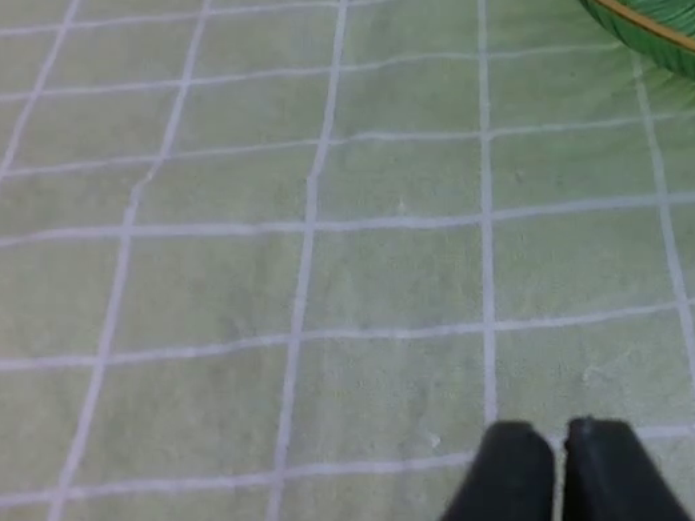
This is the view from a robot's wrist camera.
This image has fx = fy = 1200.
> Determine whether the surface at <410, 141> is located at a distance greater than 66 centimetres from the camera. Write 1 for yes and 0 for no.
0
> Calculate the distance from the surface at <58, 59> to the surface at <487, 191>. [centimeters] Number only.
16.6
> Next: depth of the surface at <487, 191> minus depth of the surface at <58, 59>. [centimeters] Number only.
-8.6
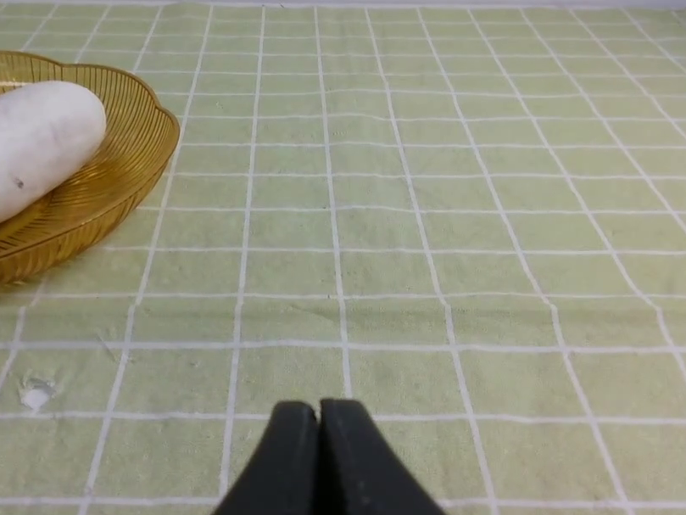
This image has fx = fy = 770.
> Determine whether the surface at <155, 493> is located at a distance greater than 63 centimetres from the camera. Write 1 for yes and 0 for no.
0
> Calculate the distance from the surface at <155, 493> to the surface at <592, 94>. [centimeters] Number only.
46.8
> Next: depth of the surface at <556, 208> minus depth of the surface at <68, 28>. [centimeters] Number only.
-20.6
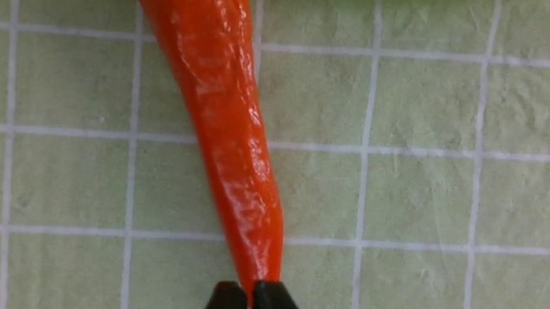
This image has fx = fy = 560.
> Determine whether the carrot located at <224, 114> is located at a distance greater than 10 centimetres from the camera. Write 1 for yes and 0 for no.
1
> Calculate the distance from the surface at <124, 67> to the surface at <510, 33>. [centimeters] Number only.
16.1
